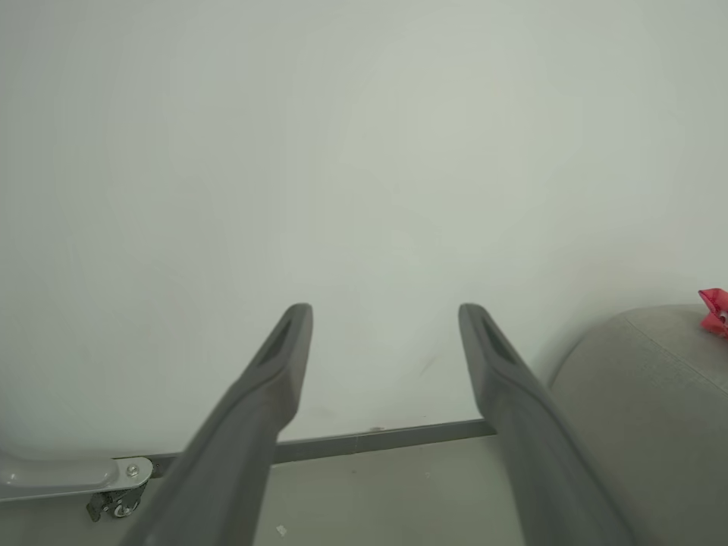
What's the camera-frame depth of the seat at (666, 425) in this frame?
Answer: 44.2 cm
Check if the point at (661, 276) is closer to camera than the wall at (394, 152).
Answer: no
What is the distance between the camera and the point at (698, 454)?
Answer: 40.3 cm
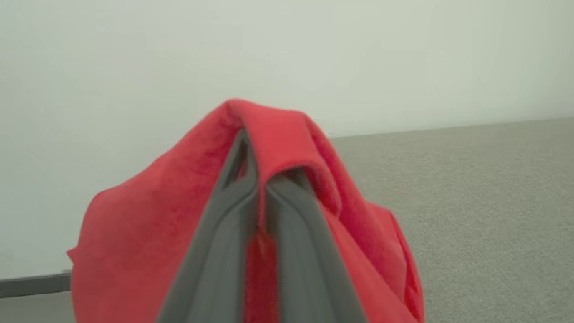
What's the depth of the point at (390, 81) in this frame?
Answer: 62.9 cm
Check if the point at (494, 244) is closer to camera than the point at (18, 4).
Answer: yes
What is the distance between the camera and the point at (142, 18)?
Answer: 47.6 cm
